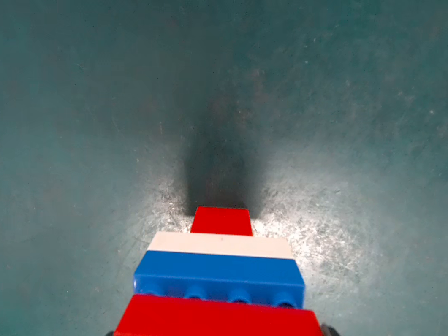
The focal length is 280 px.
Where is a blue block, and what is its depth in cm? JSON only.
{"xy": [254, 280], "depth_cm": 9.8}
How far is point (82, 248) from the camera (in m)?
0.189
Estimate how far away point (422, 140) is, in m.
0.155
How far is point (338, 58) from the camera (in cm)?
14.6
